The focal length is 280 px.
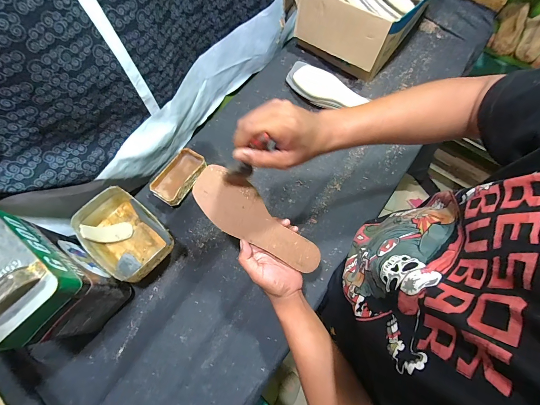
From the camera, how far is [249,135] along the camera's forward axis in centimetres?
30.6

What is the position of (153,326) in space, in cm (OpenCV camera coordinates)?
(-23.1, 24.5, 54.7)

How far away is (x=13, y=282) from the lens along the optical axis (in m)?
0.318

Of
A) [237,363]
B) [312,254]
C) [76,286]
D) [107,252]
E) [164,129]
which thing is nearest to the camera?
[76,286]

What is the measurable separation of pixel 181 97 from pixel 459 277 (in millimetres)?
821

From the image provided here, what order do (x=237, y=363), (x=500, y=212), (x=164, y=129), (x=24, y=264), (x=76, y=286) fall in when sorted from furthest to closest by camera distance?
(x=164, y=129), (x=237, y=363), (x=76, y=286), (x=24, y=264), (x=500, y=212)

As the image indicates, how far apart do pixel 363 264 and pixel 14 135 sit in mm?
674

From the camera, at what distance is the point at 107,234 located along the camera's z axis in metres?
0.564

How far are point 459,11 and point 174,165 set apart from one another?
0.997 metres

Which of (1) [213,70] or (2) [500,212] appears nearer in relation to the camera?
(2) [500,212]

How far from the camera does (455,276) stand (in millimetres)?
263

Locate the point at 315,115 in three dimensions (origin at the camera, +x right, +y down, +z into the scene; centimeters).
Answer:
(5.9, -11.2, 35.7)

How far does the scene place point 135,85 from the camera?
66.4 centimetres

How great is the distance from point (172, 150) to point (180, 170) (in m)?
0.325

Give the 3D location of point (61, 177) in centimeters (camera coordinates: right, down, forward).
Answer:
(-46.7, -5.7, 61.8)

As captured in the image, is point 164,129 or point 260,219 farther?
point 164,129

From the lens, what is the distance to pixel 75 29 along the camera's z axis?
0.492m

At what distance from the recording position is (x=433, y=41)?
835 mm

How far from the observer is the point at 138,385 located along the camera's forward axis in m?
0.498

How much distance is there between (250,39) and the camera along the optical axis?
3.158 feet

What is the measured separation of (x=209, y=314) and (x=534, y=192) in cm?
51.5

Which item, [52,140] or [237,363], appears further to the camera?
[52,140]

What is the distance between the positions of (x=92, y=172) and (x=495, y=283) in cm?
76.9
